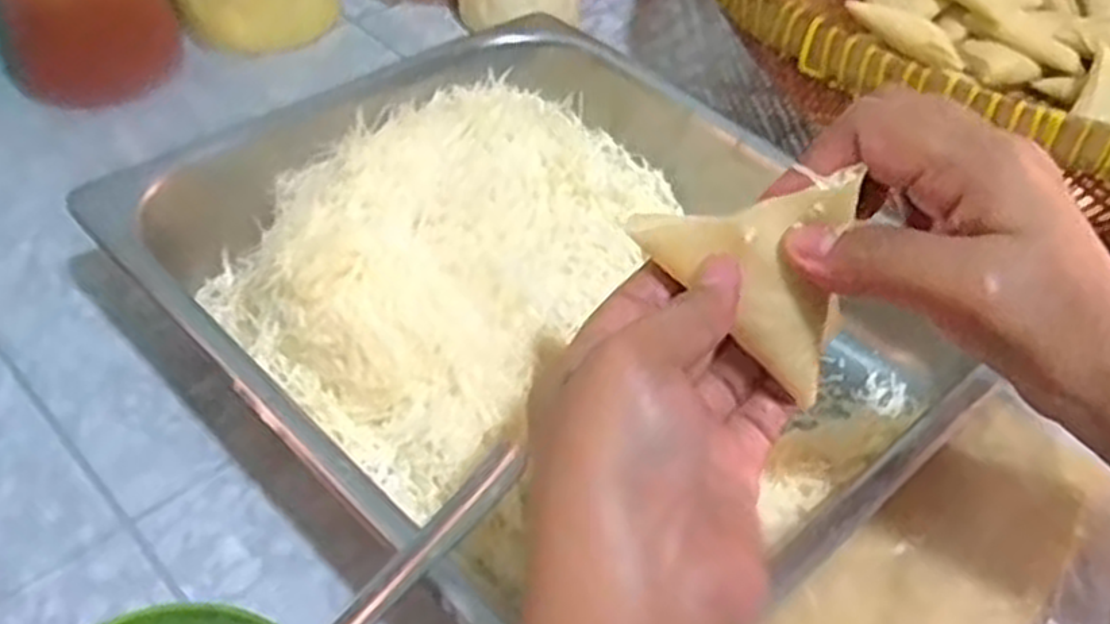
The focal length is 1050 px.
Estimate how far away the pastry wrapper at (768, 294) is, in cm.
31.4
